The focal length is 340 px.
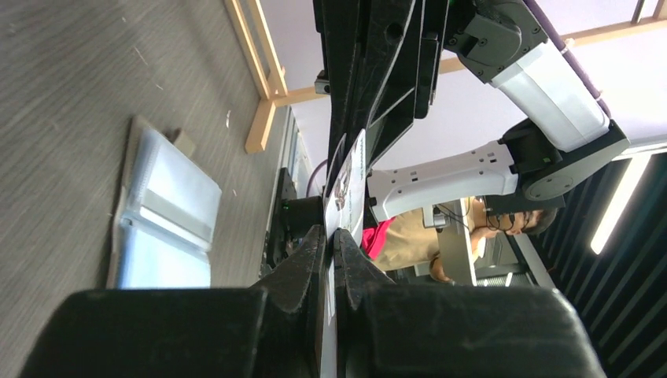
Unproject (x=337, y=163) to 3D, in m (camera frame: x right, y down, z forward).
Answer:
(0.002, -0.013, 0.162)

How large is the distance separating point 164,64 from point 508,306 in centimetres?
32.4

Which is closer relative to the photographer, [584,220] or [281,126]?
[281,126]

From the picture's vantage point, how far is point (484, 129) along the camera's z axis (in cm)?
79.9

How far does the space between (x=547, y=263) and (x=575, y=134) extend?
173.12 inches

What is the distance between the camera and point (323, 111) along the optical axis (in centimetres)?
76.7

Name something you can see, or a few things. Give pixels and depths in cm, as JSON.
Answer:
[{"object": "card holder", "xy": [169, 213], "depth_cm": 24.1}, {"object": "credit card", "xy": [351, 177], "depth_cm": 15.6}]

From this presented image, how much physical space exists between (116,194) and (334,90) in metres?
0.151

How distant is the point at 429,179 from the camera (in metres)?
0.464

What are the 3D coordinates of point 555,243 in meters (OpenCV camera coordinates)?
(2.501, 0.591, 3.789)

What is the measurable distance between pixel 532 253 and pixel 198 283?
483.3 cm

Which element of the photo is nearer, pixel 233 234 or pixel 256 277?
pixel 233 234

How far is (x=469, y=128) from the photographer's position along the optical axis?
79.9 centimetres

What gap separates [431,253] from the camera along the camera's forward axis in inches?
48.15

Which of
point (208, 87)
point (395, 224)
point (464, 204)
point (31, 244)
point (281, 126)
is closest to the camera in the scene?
point (31, 244)

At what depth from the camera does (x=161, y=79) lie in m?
0.280

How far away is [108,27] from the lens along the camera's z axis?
228mm

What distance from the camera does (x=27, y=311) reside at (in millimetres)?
148
